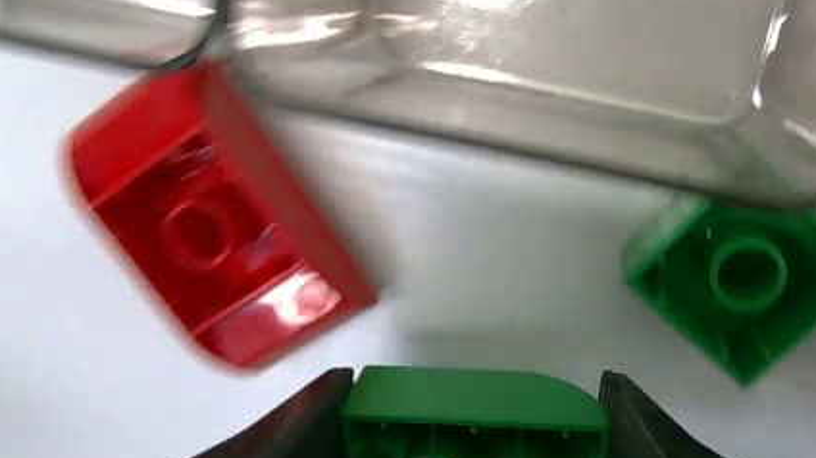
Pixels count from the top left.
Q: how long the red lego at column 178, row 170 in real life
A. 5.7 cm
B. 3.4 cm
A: A.
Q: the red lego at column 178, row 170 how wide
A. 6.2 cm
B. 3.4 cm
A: B.
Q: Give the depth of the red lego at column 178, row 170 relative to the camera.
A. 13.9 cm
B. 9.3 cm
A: A.
